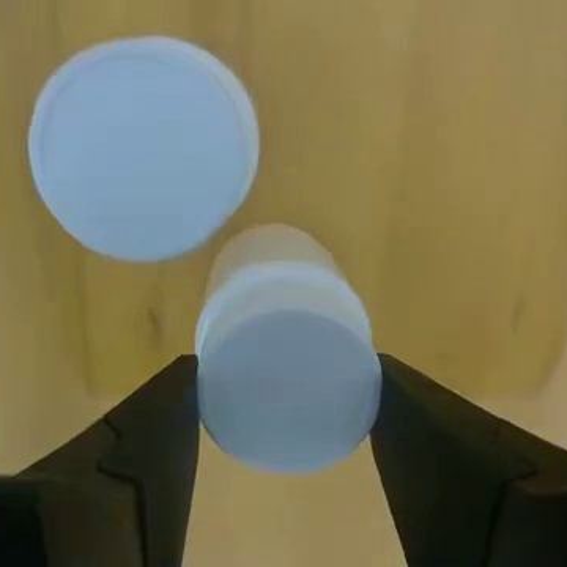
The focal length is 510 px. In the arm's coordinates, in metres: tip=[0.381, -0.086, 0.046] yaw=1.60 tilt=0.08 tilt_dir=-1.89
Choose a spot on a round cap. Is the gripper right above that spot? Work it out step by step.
Round cap: at (144, 126)
Where the gripper would land: (283, 372)
Offset right in the image ≈ -0.023 m
Offset up in the image ≈ 0.051 m
Image right, in the arm's axes = (cos(yaw), sin(yaw)) = (cos(1.60), sin(1.60)) = (-0.029, 1.000)
Image up, in the arm's axes = (-sin(yaw), cos(yaw)) = (-1.000, -0.029)
Move = offset right * image right + offset up * image up = -0.023 * (-0.029, 1.000) + 0.051 * (-1.000, -0.029) = (-0.050, -0.024) m
Target = tip + move = (0.381, -0.086) + (-0.050, -0.024) = (0.331, -0.110) m
Distance to move = sqrt((-0.050)^2 + (-0.024)^2) = 0.055 m
Lined up (within 0.02 m)? 0.055 >= 0.02, so no
